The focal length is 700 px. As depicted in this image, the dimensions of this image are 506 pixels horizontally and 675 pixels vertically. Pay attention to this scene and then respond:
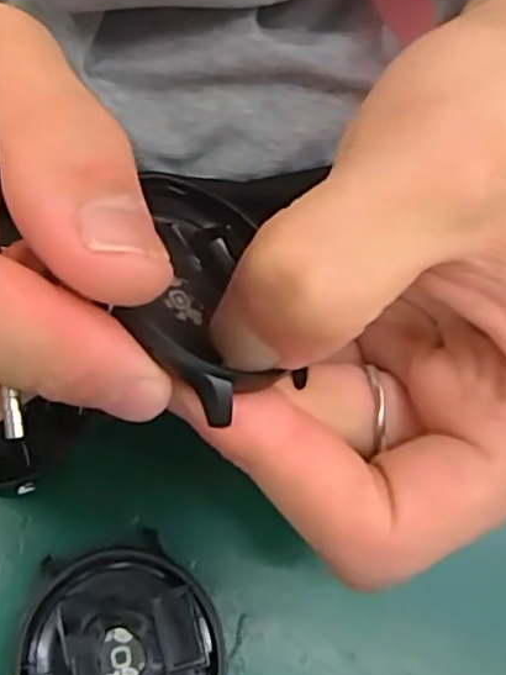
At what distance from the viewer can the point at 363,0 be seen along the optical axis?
37.6cm

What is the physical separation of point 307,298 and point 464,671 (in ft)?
0.387

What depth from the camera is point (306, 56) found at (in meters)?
0.359

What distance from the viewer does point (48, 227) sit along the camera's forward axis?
9.7 cm

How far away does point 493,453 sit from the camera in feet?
0.406

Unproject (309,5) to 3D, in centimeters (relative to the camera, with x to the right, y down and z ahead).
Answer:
(2.9, -18.0, 36.9)

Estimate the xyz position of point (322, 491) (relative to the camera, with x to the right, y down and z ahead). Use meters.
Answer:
(0.010, 0.024, 0.117)

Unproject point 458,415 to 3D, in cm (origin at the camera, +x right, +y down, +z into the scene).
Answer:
(3.5, 1.3, 13.0)

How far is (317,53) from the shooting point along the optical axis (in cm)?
36.2

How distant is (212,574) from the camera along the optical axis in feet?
0.563

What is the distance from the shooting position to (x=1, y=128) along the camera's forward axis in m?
0.107

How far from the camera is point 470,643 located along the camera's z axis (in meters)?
0.175

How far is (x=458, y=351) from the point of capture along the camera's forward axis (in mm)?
136
